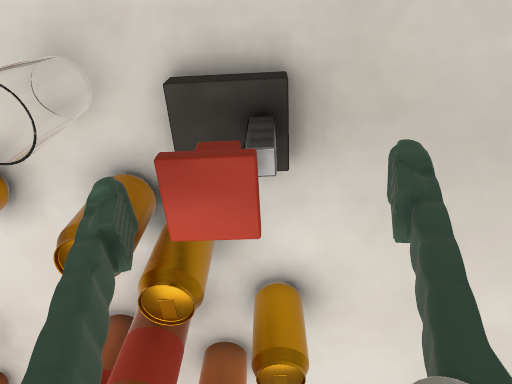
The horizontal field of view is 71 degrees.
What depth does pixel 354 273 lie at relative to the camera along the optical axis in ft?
1.47

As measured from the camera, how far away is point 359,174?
0.38m

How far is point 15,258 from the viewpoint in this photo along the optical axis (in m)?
0.45

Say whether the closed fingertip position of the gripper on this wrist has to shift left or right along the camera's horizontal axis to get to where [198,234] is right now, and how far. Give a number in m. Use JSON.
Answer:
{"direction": "left", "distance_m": 0.037}

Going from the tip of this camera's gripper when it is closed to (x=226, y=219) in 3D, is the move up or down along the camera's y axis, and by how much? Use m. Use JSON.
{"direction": "down", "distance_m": 0.020}

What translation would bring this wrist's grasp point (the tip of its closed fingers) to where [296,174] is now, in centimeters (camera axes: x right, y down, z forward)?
(4.3, -1.6, 20.6)

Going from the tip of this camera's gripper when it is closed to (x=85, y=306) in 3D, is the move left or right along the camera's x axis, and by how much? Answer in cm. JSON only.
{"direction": "left", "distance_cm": 5.1}

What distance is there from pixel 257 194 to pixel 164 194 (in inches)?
2.22

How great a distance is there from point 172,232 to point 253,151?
0.08 metres

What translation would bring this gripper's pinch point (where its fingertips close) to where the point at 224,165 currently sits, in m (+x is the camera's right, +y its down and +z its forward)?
(-0.018, -0.013, 0.030)

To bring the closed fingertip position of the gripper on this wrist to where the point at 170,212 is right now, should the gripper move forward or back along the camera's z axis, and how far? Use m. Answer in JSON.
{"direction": "forward", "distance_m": 0.047}

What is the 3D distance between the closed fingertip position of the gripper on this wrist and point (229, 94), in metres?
0.16

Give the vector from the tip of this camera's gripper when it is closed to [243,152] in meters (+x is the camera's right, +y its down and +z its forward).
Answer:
(-0.007, -0.021, 0.031)

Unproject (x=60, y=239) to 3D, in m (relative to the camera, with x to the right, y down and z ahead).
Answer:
(-0.162, 0.039, 0.296)

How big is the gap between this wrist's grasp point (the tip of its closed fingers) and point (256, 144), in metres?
0.09

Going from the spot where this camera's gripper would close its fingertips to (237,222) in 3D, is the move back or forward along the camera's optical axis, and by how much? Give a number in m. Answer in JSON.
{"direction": "forward", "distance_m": 0.049}

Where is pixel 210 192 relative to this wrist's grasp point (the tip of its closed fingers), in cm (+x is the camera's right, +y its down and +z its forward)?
(-2.8, 0.3, 3.9)

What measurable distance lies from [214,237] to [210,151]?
0.188 feet

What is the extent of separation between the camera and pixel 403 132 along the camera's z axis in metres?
0.36

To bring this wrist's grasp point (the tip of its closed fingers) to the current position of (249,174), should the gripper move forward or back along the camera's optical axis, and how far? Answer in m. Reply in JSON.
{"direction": "forward", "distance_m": 0.032}
